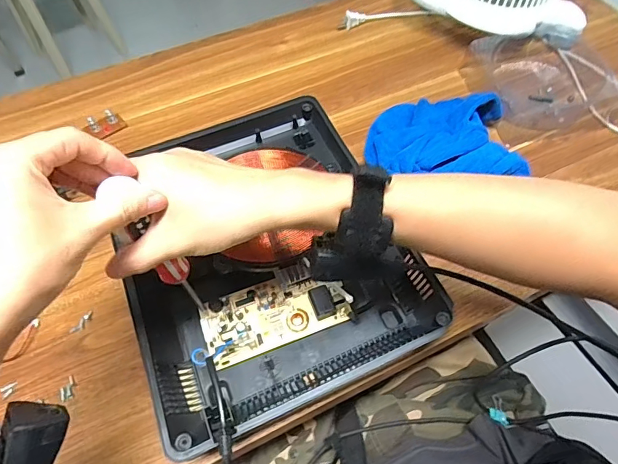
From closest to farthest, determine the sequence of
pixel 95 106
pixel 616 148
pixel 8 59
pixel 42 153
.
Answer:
pixel 42 153
pixel 616 148
pixel 95 106
pixel 8 59

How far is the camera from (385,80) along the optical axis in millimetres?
663

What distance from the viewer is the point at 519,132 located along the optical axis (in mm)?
595

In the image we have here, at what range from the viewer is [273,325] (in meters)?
0.429

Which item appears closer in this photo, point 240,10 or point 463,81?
point 463,81

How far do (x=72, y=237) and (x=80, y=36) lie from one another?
226.2 centimetres

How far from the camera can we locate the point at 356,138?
0.589m

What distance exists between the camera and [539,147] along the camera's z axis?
0.583 m

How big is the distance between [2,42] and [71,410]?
2020 mm

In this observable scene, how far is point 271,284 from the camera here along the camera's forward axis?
1.487 feet

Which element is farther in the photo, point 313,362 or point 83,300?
point 83,300

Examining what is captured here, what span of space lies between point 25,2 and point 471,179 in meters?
1.954

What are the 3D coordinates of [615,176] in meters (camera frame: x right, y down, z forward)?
(0.398, -0.072, 0.551)

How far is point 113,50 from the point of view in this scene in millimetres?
2118

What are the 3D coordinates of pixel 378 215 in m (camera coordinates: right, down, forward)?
(0.045, -0.011, 0.278)

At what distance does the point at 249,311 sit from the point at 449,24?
617mm

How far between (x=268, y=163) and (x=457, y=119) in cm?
24.8

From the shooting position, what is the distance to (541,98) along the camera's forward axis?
0.637m

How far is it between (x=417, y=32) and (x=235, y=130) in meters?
0.398

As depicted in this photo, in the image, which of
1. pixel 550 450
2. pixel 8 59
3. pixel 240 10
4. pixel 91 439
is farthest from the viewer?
pixel 240 10

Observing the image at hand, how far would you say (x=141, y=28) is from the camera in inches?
98.77

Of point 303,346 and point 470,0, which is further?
point 470,0

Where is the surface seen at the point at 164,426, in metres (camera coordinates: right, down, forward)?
(-0.117, 0.158, 0.356)
